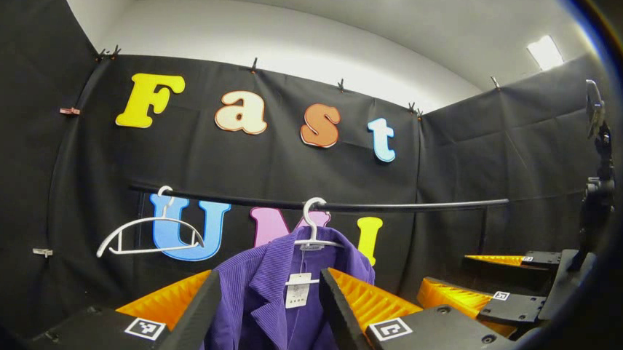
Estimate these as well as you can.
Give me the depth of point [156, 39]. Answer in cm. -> 114.7 cm
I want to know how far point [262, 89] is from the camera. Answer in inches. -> 41.6 in
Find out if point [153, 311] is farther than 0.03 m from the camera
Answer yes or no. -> Yes
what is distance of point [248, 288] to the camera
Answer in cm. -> 34.7 cm
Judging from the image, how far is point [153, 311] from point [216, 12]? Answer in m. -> 2.244 m
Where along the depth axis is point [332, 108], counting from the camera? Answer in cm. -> 115.0 cm
